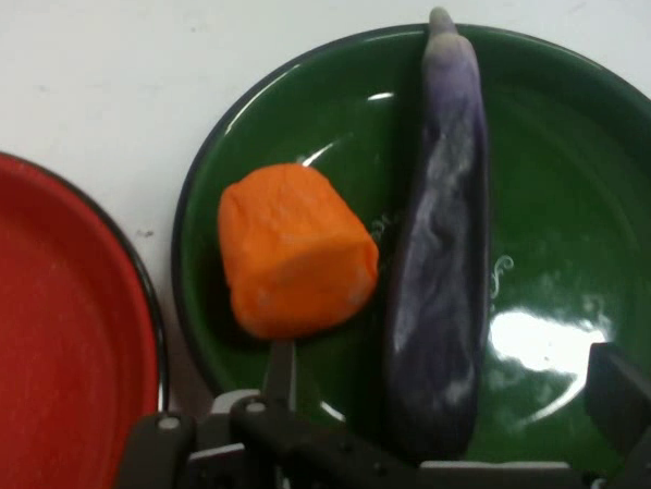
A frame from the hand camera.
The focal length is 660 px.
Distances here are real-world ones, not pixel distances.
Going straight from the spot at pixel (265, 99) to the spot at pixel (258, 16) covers 3.4 inches.
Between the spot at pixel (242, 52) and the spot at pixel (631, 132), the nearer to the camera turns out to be the spot at pixel (631, 132).
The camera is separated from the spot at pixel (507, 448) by 9.9 inches.
